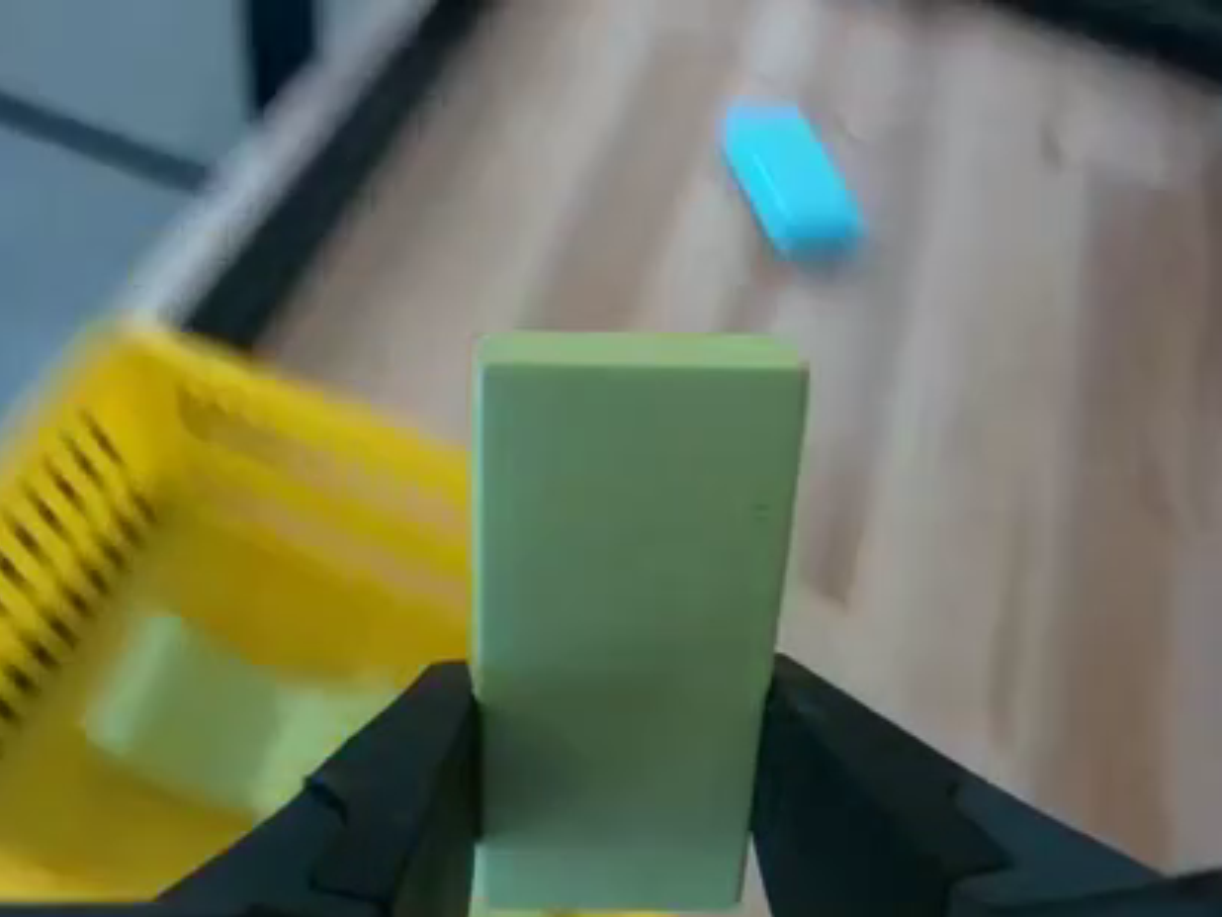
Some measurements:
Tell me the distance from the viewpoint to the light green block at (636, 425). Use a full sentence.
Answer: Relative to the camera, the light green block at (636, 425) sits at a depth of 0.082 meters.
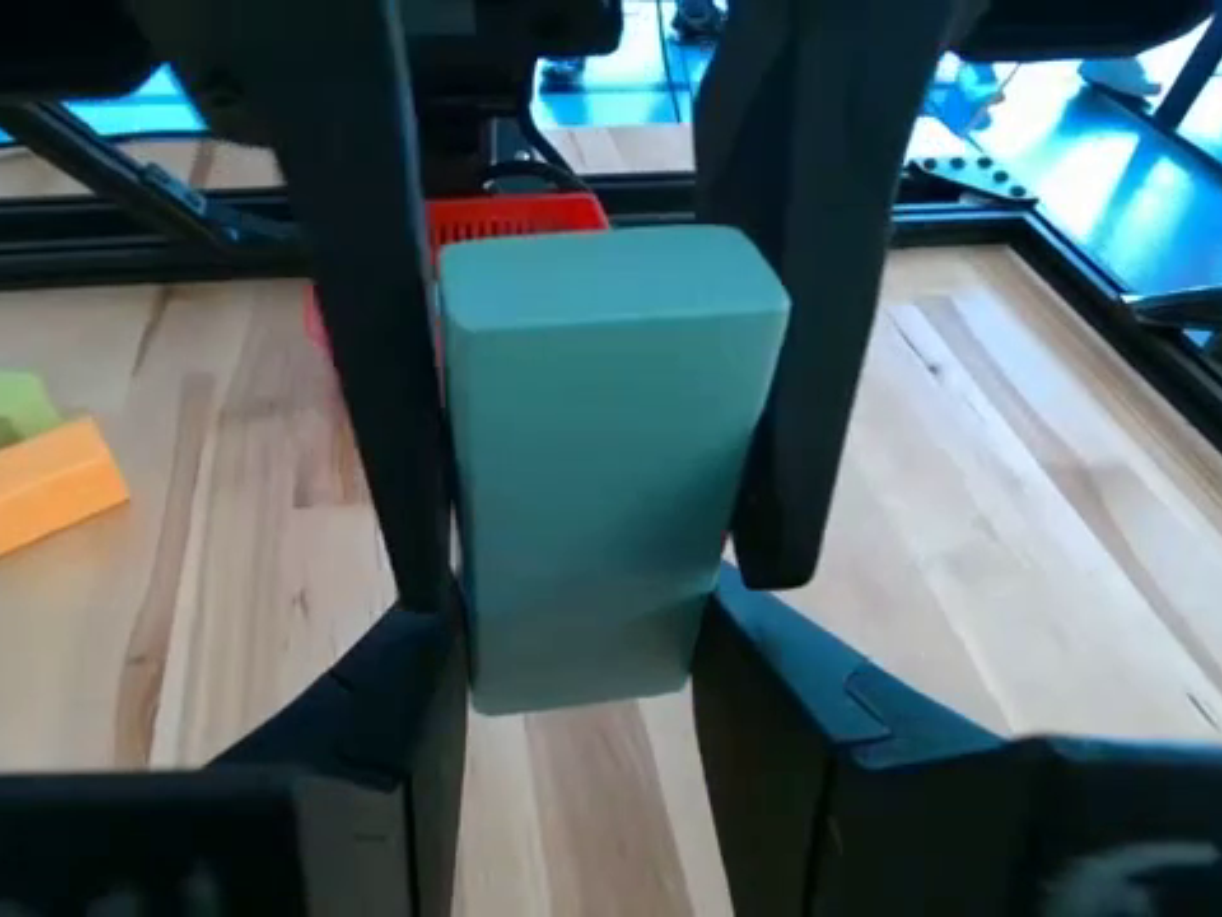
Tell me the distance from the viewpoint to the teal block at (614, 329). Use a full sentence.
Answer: Relative to the camera, the teal block at (614, 329) sits at a depth of 0.069 meters.
